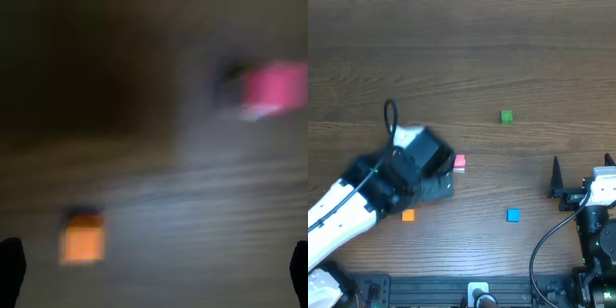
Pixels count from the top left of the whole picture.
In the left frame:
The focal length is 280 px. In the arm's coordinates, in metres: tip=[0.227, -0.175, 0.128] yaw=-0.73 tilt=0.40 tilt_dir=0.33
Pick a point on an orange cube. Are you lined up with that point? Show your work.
Orange cube: pixel (84, 240)
Where the gripper would land: (131, 177)
Error right in the picture ≈ -0.036 m
Error up in the picture ≈ -0.042 m
Picture right, in the arm's axes = (cos(yaw), sin(yaw)) = (cos(-0.73), sin(-0.73)) = (0.745, -0.667)
Picture up, in the arm's axes = (-sin(yaw), cos(yaw)) = (0.667, 0.745)
Move = error right × picture right + error up × picture up = -0.036 × (0.745, -0.667) + (-0.042) × (0.667, 0.745) = (-0.055, -0.007) m
New position = tip + move = (0.227, -0.175) + (-0.055, -0.007) = (0.172, -0.182) m
Distance to move = √((-0.055)² + (-0.007)²) = 0.055 m
Lined up (within 0.02 m)? 0.055 ≥ 0.02, so no
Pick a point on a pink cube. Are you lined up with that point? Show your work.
Pink cube: pixel (277, 86)
Where the gripper would land: (131, 177)
Error right in the picture ≈ 0.088 m
Error up in the picture ≈ 0.069 m
Picture right, in the arm's axes = (cos(yaw), sin(yaw)) = (cos(-0.73), sin(-0.73)) = (0.745, -0.667)
Picture up, in the arm's axes = (-sin(yaw), cos(yaw)) = (0.667, 0.745)
Move = error right × picture right + error up × picture up = 0.088 × (0.745, -0.667) + 0.069 × (0.667, 0.745) = (0.112, -0.007) m
New position = tip + move = (0.227, -0.175) + (0.112, -0.007) = (0.339, -0.182) m
Distance to move = √(0.112² + (-0.007)²) = 0.112 m
Lined up (within 0.02 m)? 0.112 ≥ 0.02, so no
